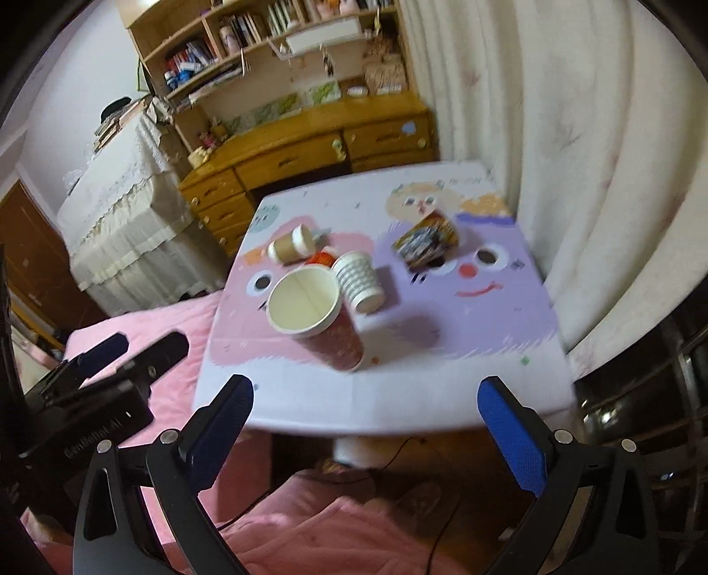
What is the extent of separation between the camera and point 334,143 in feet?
3.740

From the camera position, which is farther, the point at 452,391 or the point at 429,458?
the point at 429,458

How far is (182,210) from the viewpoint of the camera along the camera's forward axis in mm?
1580

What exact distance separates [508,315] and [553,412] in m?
0.196

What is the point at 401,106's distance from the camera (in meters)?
1.045

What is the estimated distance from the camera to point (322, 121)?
1.175m

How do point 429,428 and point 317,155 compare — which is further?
point 317,155

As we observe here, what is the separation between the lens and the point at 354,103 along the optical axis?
1277 millimetres

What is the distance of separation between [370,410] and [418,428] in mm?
82

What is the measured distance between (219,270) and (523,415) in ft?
7.541

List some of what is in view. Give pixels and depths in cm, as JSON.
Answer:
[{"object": "white ribbed cup", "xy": [359, 282], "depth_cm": 46.7}]

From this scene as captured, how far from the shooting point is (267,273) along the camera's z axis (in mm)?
644

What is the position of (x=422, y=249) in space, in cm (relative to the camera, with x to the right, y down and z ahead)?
(10.9, -10.3, 50.1)

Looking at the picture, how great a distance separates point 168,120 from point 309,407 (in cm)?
204.4

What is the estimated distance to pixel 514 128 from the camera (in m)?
0.430

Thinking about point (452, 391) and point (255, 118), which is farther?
point (255, 118)

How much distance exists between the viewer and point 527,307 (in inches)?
17.65

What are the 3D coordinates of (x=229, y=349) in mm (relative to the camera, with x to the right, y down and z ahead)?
(-291, 97, 529)
